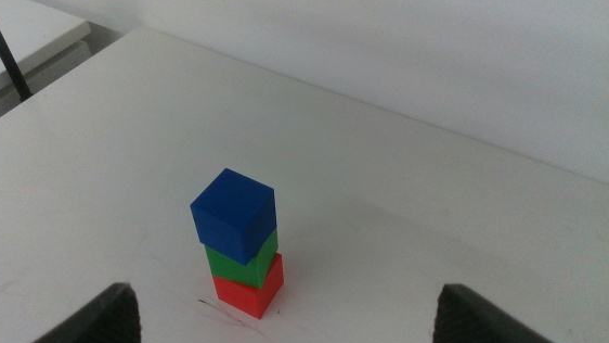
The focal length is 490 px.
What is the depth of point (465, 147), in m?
0.623
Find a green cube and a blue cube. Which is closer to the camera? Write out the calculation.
Green cube: at (248, 274), depth ≈ 43.1 cm
Blue cube: at (234, 212), depth ≈ 37.4 cm
Depths: 37.4 < 43.1
Closer: blue cube
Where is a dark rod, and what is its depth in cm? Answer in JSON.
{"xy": [13, 66], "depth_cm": 81.8}
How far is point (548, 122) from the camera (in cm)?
56.6
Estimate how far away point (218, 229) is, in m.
0.386
